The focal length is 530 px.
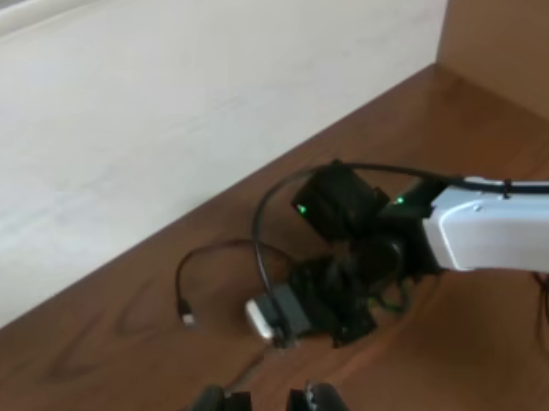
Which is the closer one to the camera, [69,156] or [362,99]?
[69,156]

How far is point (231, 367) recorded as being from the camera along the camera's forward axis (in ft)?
2.101

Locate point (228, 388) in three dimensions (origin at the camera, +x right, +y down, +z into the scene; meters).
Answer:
(-0.055, 0.218, 0.623)

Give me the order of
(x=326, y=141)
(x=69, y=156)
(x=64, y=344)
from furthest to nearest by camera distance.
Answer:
1. (x=326, y=141)
2. (x=64, y=344)
3. (x=69, y=156)

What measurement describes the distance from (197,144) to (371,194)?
334 mm

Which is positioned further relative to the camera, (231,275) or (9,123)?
(231,275)

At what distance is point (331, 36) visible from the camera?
0.825 meters

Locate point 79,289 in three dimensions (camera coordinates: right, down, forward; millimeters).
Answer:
(-268, 115, 723)

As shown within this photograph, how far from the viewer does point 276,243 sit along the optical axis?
30.54 inches

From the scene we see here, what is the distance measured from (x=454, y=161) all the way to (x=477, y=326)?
0.316 metres

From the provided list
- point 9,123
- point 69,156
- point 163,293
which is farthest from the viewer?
point 163,293

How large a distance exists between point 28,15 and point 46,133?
0.413ft

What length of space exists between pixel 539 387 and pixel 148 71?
0.591 meters

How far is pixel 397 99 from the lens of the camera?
1.014 m

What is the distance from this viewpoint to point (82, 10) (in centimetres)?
53.4

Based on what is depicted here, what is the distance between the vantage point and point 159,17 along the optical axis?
0.600m

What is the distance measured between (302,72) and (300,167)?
0.154m

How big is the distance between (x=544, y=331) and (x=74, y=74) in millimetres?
638

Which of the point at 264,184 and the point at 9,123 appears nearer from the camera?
the point at 9,123

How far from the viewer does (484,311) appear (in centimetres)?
69.2

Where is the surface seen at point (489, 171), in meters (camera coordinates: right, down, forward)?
(0.350, -0.056, 0.875)

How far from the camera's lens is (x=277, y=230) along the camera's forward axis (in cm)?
79.3

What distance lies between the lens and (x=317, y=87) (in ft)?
2.850
